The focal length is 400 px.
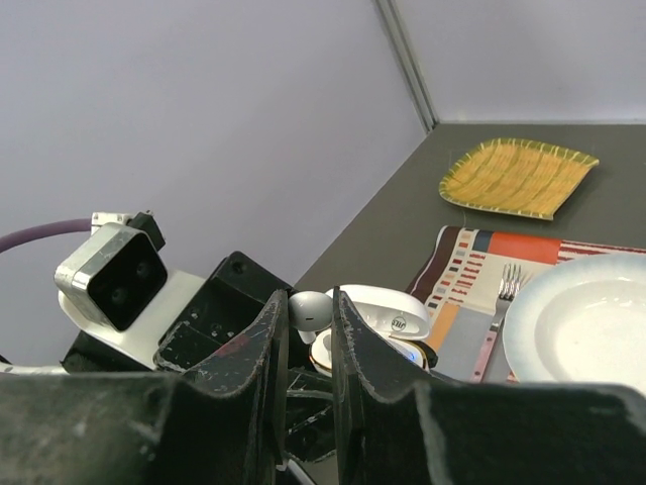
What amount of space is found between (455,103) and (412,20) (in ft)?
0.639

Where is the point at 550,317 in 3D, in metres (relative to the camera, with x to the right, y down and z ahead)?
(0.260, 0.082, 0.447)

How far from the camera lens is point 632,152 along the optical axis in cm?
58.4

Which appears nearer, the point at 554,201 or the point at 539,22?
the point at 554,201

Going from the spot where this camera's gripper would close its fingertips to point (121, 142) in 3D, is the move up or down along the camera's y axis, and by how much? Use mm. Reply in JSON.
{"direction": "up", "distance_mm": 171}

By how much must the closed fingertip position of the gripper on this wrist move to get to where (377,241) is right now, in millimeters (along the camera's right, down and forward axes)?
(103, -27, 577)

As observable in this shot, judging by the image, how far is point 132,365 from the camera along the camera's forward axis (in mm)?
232

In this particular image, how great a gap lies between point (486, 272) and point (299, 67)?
1.580 feet

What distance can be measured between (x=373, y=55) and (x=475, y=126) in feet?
0.854

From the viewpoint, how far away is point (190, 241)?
66.7 cm

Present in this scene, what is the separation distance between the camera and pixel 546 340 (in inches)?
17.16

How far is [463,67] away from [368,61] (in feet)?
0.623

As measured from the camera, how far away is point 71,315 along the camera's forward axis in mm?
197

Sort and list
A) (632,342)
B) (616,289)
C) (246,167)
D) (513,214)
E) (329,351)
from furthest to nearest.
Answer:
1. (246,167)
2. (513,214)
3. (616,289)
4. (632,342)
5. (329,351)

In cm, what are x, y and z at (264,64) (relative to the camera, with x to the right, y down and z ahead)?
(-10.0, -31.3, 67.9)

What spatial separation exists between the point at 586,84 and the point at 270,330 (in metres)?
0.768

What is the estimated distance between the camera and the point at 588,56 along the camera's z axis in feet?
2.030

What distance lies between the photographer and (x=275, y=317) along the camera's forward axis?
0.113 metres

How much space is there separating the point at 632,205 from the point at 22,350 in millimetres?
865

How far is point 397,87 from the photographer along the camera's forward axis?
0.869 metres

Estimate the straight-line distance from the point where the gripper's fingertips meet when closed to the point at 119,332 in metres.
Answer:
0.117

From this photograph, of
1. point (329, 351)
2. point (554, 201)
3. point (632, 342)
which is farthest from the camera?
point (554, 201)

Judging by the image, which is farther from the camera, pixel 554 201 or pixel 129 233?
pixel 554 201

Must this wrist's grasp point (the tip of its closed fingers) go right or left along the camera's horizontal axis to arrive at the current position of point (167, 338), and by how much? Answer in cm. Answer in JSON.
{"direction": "left", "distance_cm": 7.3}

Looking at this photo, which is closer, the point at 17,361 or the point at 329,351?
the point at 329,351

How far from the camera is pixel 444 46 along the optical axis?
0.781 metres

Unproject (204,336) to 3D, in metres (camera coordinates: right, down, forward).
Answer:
(-0.059, 0.045, 0.196)
